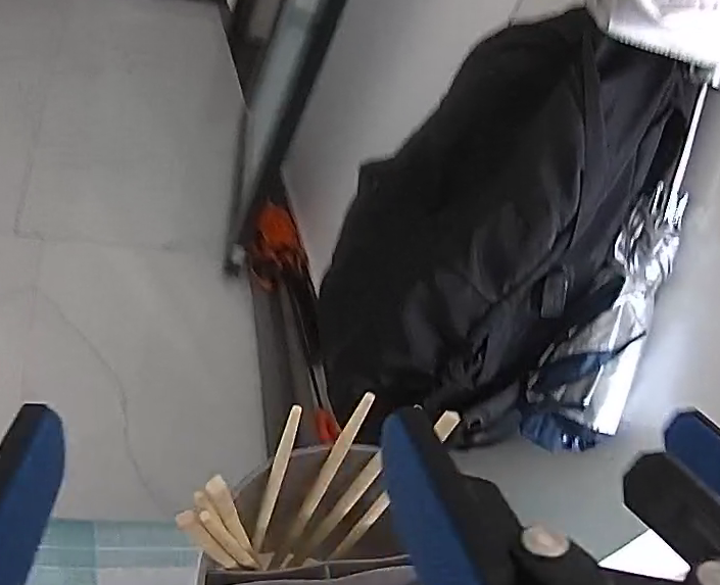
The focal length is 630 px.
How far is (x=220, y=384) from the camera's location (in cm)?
96.6

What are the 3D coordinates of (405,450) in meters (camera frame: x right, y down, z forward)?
(0.009, 0.029, 0.116)

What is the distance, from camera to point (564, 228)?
425mm

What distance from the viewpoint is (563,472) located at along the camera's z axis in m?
0.56

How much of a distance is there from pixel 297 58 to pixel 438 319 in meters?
0.55

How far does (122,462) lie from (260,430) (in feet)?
0.73

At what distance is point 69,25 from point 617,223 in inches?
69.09

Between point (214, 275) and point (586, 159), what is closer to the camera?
point (586, 159)

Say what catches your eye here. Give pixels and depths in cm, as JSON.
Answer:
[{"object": "black backpack", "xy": [509, 223], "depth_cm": 43.5}]

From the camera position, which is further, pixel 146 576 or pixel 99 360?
pixel 99 360

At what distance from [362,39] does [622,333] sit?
740 mm

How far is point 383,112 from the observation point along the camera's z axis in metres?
0.94

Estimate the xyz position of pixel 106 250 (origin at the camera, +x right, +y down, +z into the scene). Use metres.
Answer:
(-0.454, -0.075, 1.068)

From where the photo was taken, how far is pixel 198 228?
1210 millimetres

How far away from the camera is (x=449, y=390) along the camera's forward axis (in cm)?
51.3

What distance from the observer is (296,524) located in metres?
0.26

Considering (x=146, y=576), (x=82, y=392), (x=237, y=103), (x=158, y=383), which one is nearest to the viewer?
(x=146, y=576)

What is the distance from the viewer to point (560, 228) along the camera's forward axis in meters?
0.42
